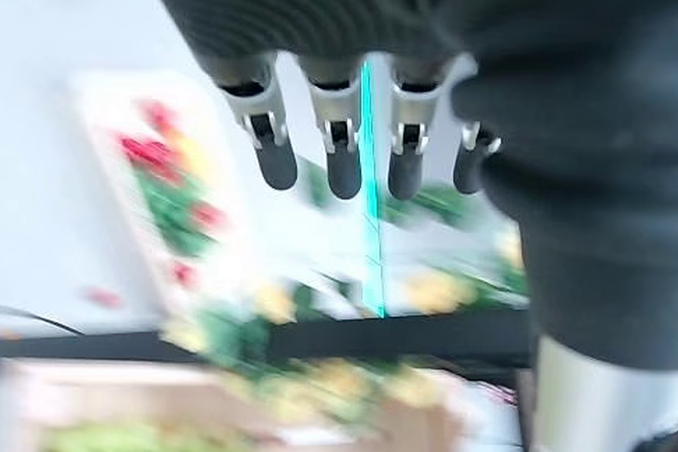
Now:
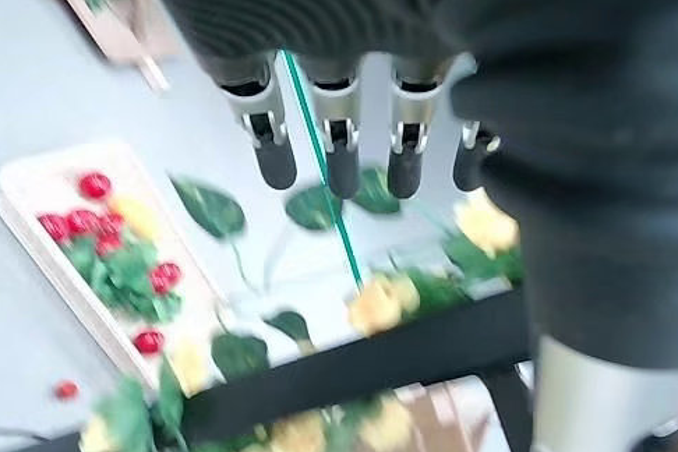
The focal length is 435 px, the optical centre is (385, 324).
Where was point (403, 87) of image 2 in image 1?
on the gripper
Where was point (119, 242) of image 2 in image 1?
[175, 175]
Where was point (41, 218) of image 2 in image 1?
[111, 134]
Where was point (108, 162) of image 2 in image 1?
[181, 97]
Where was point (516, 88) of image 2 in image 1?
on the gripper
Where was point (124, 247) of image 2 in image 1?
[178, 181]
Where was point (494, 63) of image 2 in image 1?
on the gripper
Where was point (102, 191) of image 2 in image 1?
[170, 123]
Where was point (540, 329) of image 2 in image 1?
on the gripper
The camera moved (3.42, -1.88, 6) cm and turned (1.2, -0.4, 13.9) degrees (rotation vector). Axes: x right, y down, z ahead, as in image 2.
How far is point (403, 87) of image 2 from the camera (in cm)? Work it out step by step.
Match in image 1: it moves with the camera, so can't triangulate
Depth ~ 14.3 cm
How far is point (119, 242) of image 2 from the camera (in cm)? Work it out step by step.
Match in image 1: (175, 175)
Lens distortion: small
Corrected for the turn = (175, 175) rotated by (-1.2, 0.4, -13.9) degrees = (152, 239)
Disparity in x = 152 - 119 = 33 px
Pixels from centre = 152 - 385 = -233 px
Depth = (focal length * move right - pixels from centre * move ahead) / disparity = (435 * 3.42 - (-233) * 6) / 33 = (1487.7 - (-1398)) / 33 = 2885.7 / 33 = 87.4 cm
